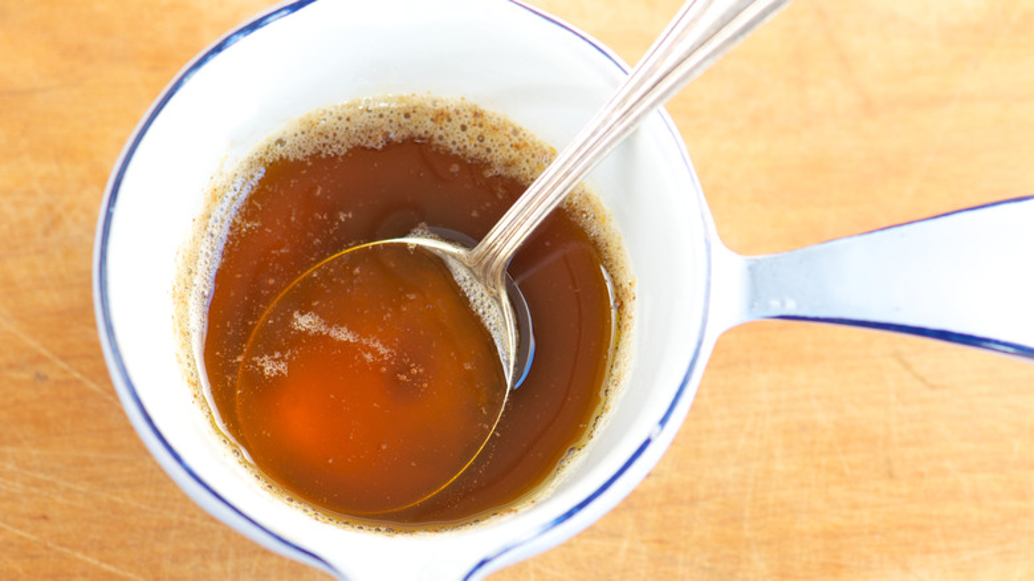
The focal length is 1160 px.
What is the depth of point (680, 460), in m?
0.222
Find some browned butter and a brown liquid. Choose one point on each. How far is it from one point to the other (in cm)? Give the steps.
Browned butter: at (375, 370), depth ≈ 20.0 cm
Brown liquid: at (379, 212), depth ≈ 21.0 cm
Offset in the image plane ≈ 2.8 cm
Depth offset = 21.0 − 20.0 = 1.0 cm
Total distance = √(offset in the image plane² + depth offset²) = √(2.8² + 1.0²) = 3.0 cm
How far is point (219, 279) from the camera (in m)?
0.202
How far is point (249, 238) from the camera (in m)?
0.205
